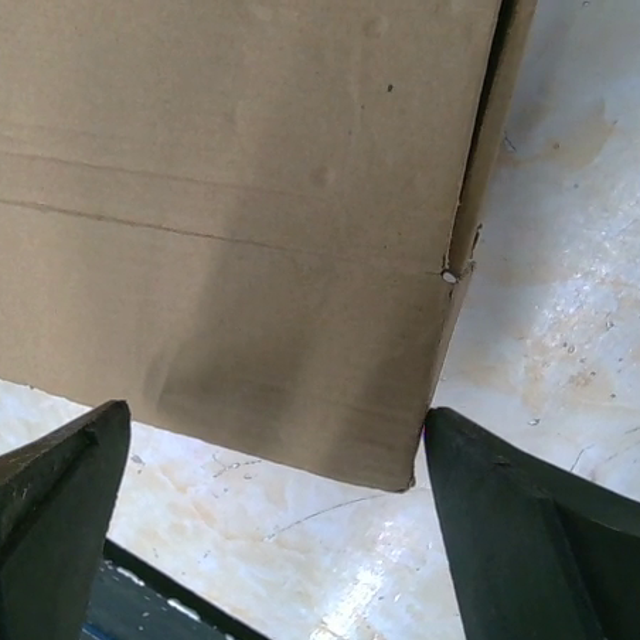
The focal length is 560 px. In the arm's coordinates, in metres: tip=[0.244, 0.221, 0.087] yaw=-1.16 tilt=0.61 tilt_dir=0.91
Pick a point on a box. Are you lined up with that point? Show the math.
Box: pixel (197, 211)
Going straight down, the gripper lands at: (270, 419)
Offset right in the image ≈ -0.020 m
Offset up in the image ≈ 0.054 m
Image right, in the arm's axes = (cos(yaw), sin(yaw)) = (cos(-1.16), sin(-1.16)) = (0.399, -0.917)
Image up, in the arm's axes = (-sin(yaw), cos(yaw)) = (0.917, 0.399)
Move = offset right × image right + offset up × image up = -0.020 × (0.399, -0.917) + 0.054 × (0.917, 0.399) = (0.042, 0.040) m
Target = tip + move = (0.244, 0.221) + (0.042, 0.040) = (0.286, 0.261) m
Distance to move = √(0.042² + 0.040²) = 0.058 m
Lined up (within 0.02 m)? 0.058 ≥ 0.02, so no
